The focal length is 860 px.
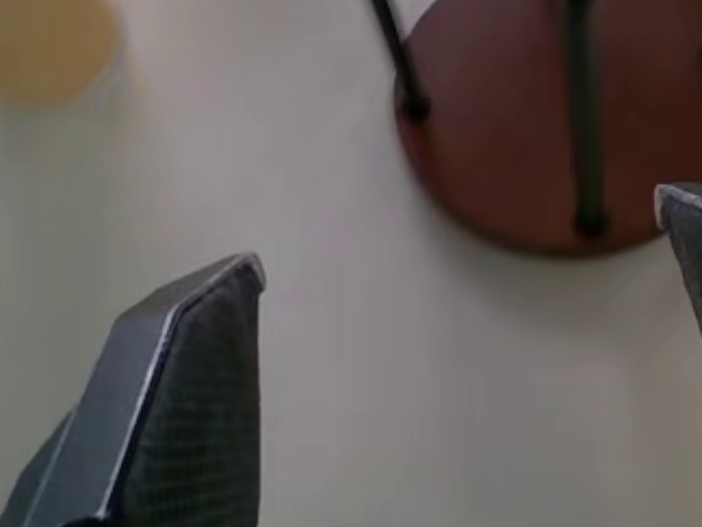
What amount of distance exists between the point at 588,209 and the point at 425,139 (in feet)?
0.171

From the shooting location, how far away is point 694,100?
0.229m

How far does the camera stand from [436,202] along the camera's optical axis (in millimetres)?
239

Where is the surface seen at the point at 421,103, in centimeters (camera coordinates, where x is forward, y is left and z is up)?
(24.5, -2.0, 4.7)

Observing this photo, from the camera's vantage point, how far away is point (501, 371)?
218 millimetres

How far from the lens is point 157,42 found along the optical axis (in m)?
0.284

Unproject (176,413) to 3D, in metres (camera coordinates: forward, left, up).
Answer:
(0.074, 0.015, -0.012)

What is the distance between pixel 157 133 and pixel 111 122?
1.8 cm

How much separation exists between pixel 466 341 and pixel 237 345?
0.138 m

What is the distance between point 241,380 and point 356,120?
0.561ft

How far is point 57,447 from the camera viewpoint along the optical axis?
69 millimetres

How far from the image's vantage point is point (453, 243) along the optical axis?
233 millimetres

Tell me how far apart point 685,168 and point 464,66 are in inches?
2.76

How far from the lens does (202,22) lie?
0.929ft

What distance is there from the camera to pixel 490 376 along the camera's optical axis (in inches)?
8.60

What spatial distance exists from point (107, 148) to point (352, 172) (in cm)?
8.2

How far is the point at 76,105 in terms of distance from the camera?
0.283m

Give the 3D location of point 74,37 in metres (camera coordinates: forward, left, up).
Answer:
(0.275, 0.089, 0.073)
